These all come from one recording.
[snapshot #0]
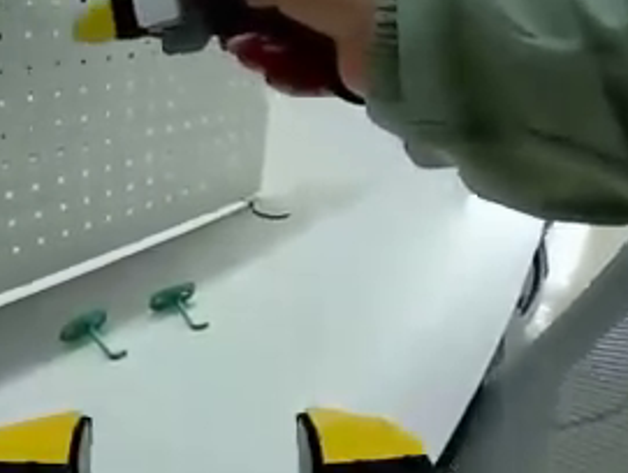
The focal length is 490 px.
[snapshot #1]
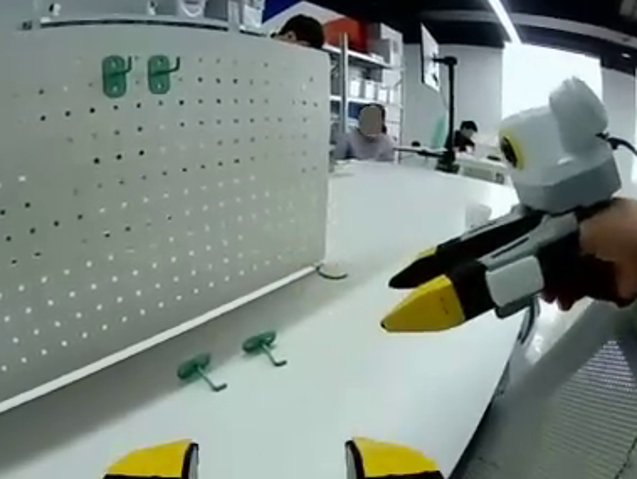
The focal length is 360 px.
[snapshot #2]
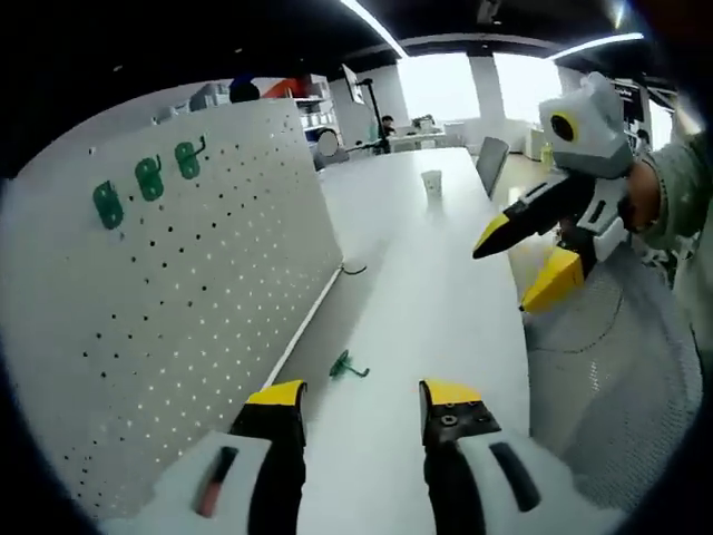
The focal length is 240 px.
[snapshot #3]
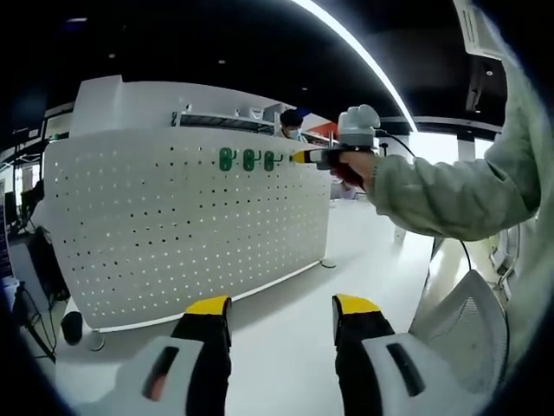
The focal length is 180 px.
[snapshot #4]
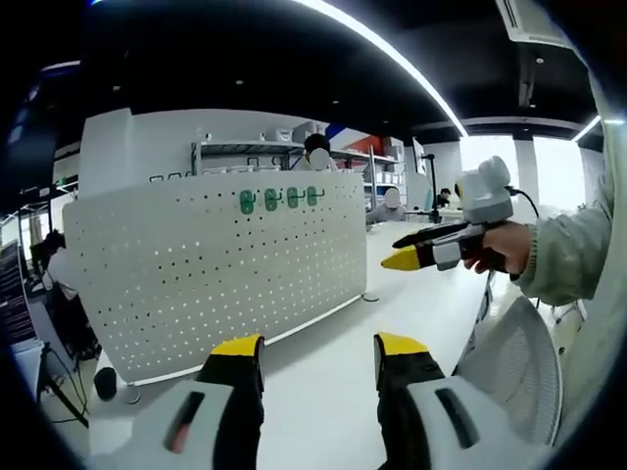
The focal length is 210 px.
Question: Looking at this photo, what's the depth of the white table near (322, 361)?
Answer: 14.1 inches.

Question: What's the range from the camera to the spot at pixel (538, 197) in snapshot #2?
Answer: 5.9 inches.

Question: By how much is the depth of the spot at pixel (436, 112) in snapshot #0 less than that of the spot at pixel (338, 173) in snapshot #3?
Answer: 5.1 inches.

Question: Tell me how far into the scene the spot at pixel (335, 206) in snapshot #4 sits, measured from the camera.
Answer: 20.0 inches.

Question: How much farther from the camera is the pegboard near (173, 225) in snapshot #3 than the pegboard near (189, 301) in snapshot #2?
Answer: 3.0 inches.

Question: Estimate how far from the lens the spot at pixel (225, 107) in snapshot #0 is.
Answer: 20.8 inches.

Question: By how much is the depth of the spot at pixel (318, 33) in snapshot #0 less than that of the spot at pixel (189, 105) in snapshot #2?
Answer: 53.0 inches.

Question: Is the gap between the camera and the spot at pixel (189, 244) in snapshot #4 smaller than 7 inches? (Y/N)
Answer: N.

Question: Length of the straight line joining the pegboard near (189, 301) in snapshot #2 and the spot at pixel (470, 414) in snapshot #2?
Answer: 10.2 inches.

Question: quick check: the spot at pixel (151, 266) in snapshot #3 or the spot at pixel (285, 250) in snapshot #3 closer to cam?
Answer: The spot at pixel (151, 266) in snapshot #3.

